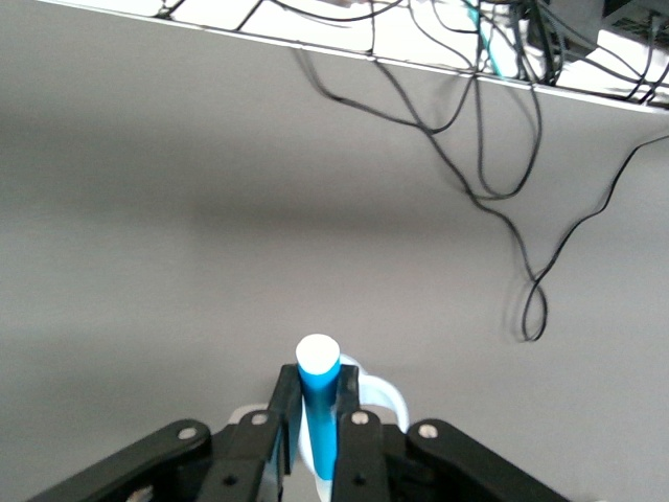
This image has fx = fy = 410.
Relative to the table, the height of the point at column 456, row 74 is 0.0 cm.
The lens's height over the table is 41.3 cm.
